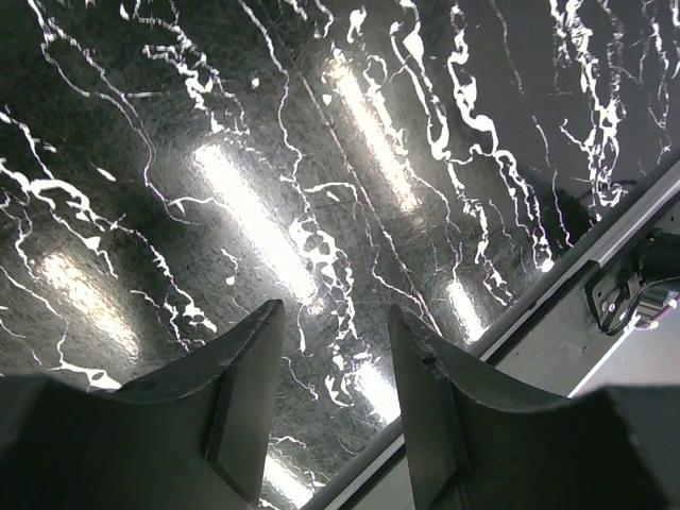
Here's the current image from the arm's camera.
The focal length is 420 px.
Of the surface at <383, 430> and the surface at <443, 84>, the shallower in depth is the surface at <443, 84>.
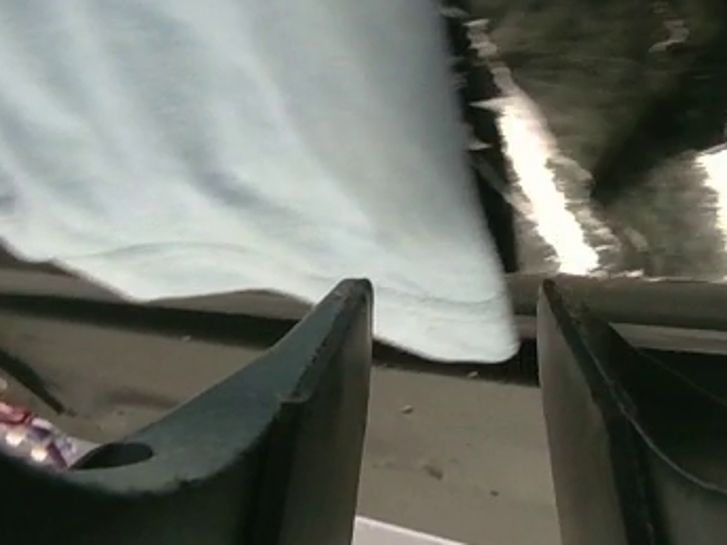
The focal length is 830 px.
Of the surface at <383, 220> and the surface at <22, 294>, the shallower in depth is the surface at <383, 220>.
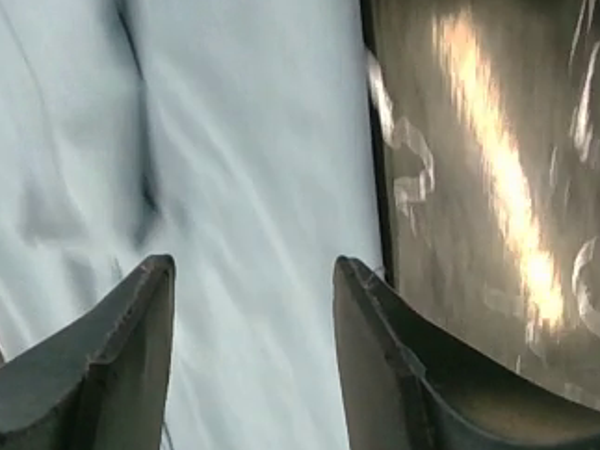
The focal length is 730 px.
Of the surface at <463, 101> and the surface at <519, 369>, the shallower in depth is the surface at <463, 101>.
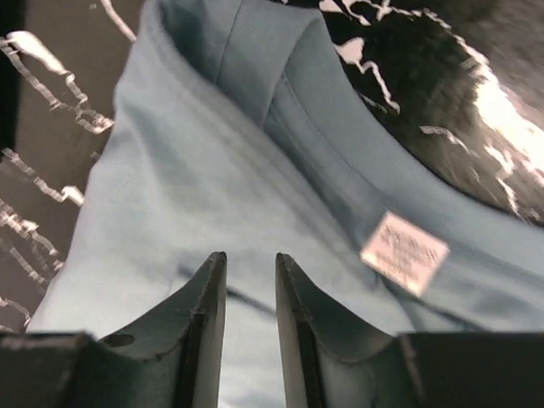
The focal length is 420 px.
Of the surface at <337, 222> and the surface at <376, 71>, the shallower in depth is the surface at <376, 71>.
